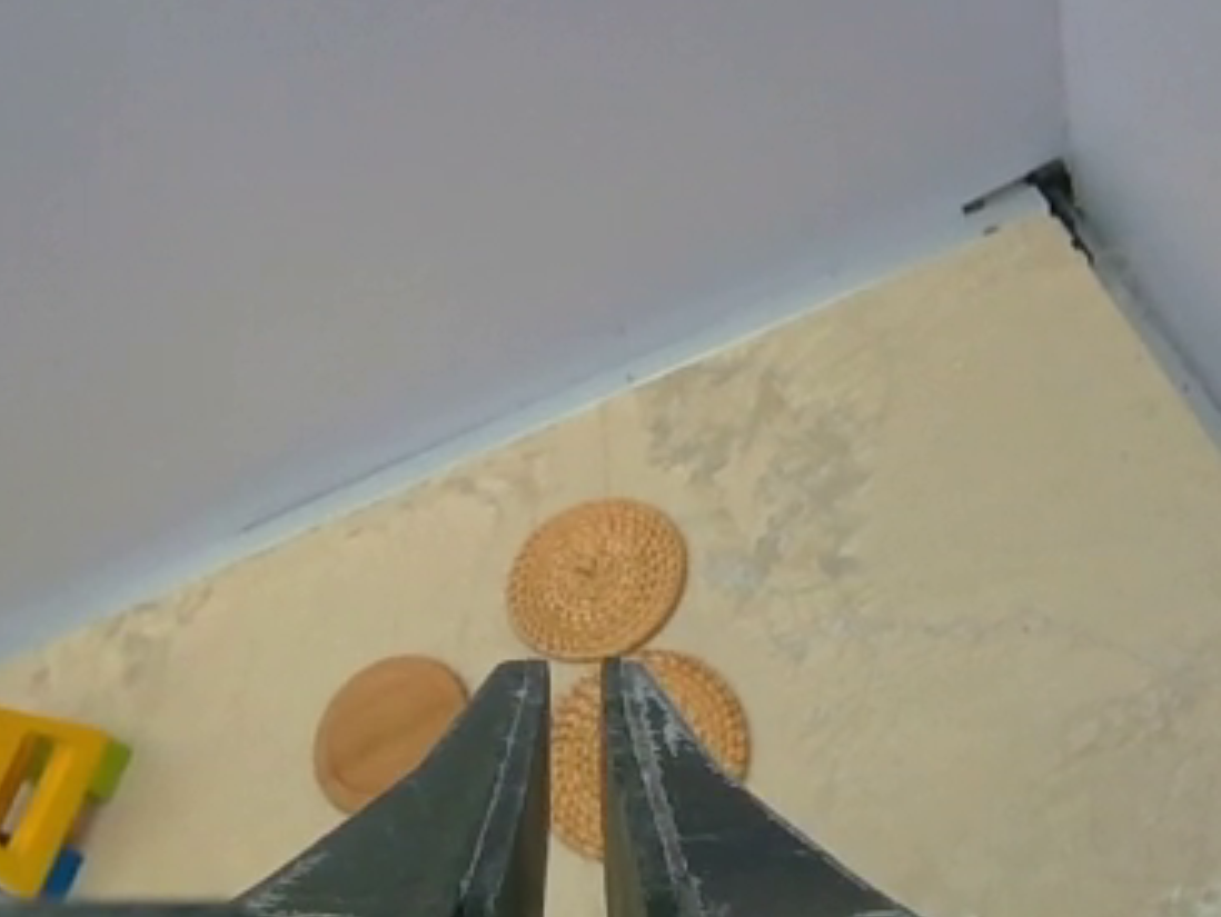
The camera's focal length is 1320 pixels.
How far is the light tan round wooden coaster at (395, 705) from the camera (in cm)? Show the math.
Physical size: about 9.0 cm
Edge pixels: (320, 786), (443, 663)
Size in pixels = sqrt((443 - 320)^2 + (786 - 663)^2) = 174 px
Depth = focal length * physical size / size in pixels = 1320 * 9.0 / 174 = 68.3 cm
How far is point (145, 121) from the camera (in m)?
0.618
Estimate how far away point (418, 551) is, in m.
0.754
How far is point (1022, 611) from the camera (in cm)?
60.0
